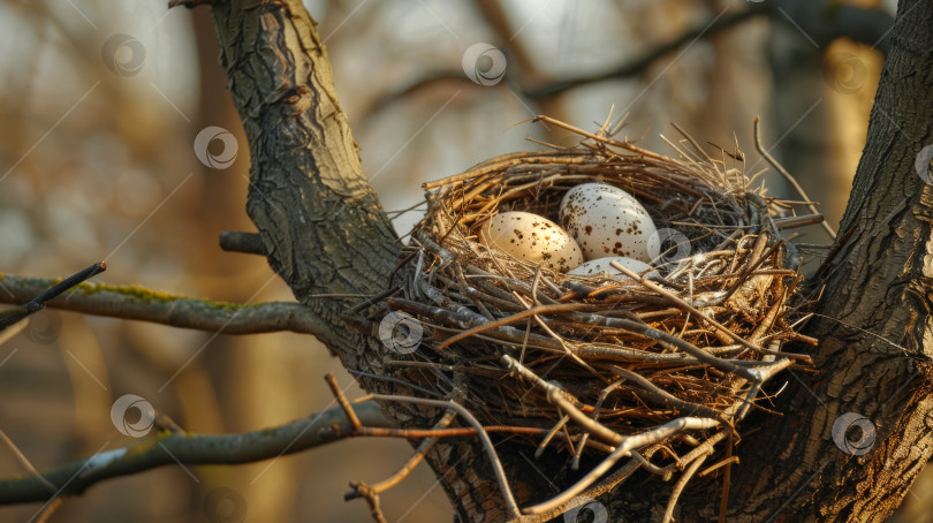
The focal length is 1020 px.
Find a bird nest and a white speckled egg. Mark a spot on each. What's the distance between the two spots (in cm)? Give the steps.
Bird nest: pixel (605, 324), depth ≈ 23.7 cm
White speckled egg: pixel (531, 240), depth ≈ 31.2 cm
Difference in the image plane ≈ 2.4 cm
Depth difference = 31.2 - 23.7 = 7.5 cm
Total distance = √(difference in the image plane² + depth difference²) = √(2.4² + 7.5²) = 7.9 cm
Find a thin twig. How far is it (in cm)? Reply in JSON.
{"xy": [787, 175], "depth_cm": 31.1}
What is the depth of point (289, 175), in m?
0.318
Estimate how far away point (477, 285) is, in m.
0.268
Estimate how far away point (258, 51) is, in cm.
33.5
